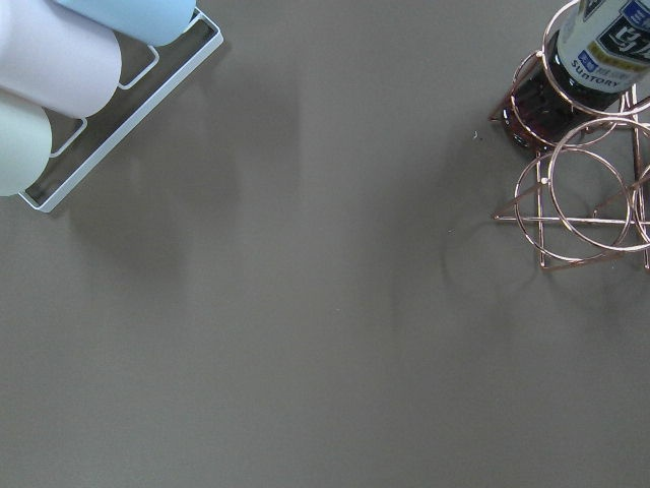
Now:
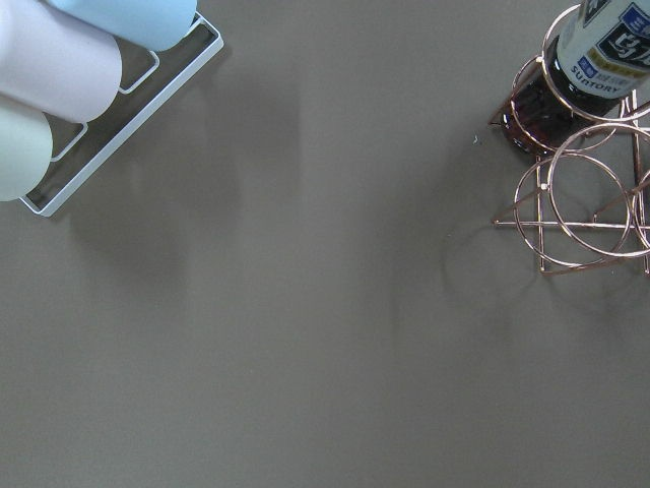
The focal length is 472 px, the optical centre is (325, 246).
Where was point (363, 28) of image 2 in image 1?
[362, 24]
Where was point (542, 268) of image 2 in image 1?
[543, 264]
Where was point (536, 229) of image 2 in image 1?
[536, 224]
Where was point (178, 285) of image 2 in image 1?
[178, 281]
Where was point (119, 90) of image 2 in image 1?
[118, 86]
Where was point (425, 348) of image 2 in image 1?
[425, 343]
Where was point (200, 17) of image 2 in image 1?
[200, 13]
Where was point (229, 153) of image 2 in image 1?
[228, 148]
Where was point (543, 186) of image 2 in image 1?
[544, 180]
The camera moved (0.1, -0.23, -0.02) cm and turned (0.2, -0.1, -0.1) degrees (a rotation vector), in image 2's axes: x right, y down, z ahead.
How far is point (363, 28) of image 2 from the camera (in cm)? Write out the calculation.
Same point in image 1: (362, 24)
Lens distortion: small
Corrected for the turn = (362, 24) rotated by (-0.2, 0.1, 0.1) degrees = (363, 26)
Disparity in y = 26 - 28 = -2 px, too small to triangulate
Depth ≈ 44.0 cm
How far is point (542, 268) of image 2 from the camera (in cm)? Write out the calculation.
Same point in image 1: (543, 264)
Lens distortion: small
Corrected for the turn = (543, 264) rotated by (-0.2, 0.1, 0.1) degrees = (544, 266)
Disparity in x = 544 - 542 = 2 px, too small to triangulate
Depth ≈ 40.2 cm
